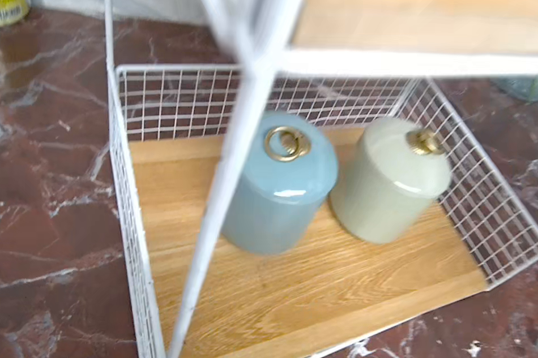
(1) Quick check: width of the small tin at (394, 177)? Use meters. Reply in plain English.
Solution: The real width of the small tin at (394, 177) is roughly 0.065 meters.
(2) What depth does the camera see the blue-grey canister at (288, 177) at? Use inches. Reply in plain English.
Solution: In this image, the depth of the blue-grey canister at (288, 177) is roughly 9.4 inches.
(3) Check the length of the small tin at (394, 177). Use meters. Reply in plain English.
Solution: Along its longest axis, the small tin at (394, 177) measures 0.097 meters.
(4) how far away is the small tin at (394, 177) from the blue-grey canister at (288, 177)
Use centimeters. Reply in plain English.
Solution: In the real scene, the blue-grey canister at (288, 177) and the small tin at (394, 177) are separated by 8.6 centimeters, point to point.
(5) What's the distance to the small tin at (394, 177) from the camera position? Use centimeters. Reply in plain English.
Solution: The small tin at (394, 177) sits 27.7 centimeters from the camera.
